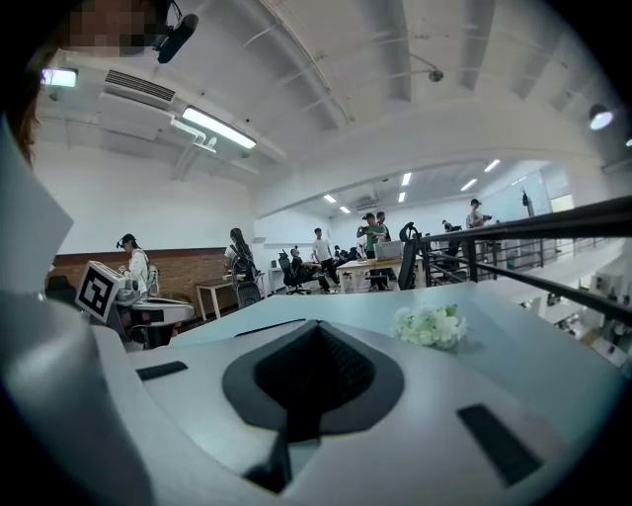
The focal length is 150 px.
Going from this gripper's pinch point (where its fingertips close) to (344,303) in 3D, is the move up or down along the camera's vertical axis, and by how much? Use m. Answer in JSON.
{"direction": "down", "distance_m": 0.201}

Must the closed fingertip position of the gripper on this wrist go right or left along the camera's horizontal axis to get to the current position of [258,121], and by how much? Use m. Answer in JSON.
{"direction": "left", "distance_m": 1.007}

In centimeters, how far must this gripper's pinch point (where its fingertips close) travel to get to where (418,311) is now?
32.4

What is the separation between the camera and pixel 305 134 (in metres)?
2.606

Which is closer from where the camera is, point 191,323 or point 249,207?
point 191,323

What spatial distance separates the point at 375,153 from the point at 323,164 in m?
1.004

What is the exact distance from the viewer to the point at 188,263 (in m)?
2.301

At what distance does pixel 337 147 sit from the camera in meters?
2.540

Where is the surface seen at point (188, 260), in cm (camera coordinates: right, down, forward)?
(-243.8, 20.1, 231.2)

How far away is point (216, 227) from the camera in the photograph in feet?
9.328

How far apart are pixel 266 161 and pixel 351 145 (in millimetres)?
1962

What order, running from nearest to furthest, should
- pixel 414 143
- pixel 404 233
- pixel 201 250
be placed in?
1. pixel 404 233
2. pixel 414 143
3. pixel 201 250

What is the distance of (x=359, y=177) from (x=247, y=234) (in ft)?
9.318

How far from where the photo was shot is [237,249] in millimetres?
2061

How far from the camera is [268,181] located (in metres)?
3.351

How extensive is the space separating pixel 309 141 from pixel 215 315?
4.076 meters

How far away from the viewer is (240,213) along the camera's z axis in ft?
11.077

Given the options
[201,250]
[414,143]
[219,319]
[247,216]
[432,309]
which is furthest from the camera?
[247,216]

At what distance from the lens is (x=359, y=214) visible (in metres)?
5.804

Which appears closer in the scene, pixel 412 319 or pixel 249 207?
pixel 412 319

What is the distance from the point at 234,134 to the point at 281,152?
1368 mm

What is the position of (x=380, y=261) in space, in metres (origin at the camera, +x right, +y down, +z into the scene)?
(0.911, 0.166, 2.041)

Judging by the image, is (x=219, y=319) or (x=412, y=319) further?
(x=219, y=319)

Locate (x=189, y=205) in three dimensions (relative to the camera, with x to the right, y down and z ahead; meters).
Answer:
(-2.515, -0.880, 2.348)

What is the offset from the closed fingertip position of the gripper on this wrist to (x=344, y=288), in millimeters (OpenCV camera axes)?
(413, 521, 2074)

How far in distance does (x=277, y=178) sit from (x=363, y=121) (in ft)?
7.168

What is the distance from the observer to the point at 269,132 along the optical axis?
2339 millimetres
